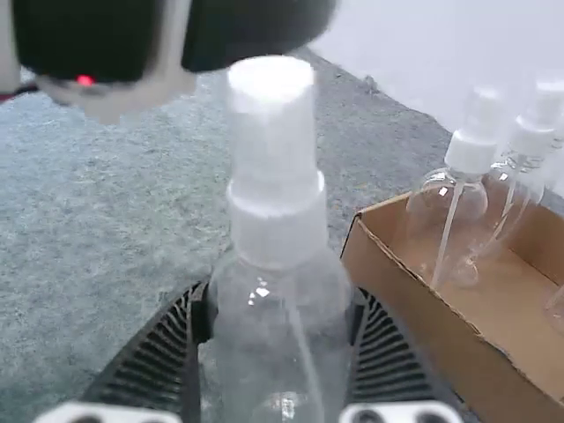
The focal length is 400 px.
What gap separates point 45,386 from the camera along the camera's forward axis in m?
0.197

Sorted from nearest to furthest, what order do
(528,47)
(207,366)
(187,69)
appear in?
1. (187,69)
2. (207,366)
3. (528,47)

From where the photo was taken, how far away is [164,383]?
84mm

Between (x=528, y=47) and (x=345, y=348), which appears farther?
(x=528, y=47)

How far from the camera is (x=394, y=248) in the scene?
0.315 metres

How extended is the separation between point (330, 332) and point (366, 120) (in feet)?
1.356

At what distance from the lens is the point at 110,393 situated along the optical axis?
0.079 meters

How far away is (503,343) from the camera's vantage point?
0.877ft

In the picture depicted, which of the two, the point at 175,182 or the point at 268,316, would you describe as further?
the point at 175,182

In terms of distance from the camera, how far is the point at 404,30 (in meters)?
0.521

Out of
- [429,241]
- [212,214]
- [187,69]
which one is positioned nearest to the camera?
[187,69]

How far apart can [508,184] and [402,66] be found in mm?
336

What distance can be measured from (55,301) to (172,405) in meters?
0.193

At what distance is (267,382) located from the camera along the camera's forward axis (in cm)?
11.8

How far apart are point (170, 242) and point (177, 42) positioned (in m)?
0.208

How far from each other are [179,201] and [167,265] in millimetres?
69

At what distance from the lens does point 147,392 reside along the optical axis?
8.1 cm

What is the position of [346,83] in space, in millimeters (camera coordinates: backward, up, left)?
(-575, 187, -81)

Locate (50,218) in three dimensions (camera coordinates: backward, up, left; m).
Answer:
(-0.283, -0.004, 0.170)

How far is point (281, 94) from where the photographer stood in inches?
3.36

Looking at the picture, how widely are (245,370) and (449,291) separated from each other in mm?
222

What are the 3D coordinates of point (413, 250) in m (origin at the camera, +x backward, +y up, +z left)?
(-0.323, -0.031, -0.100)
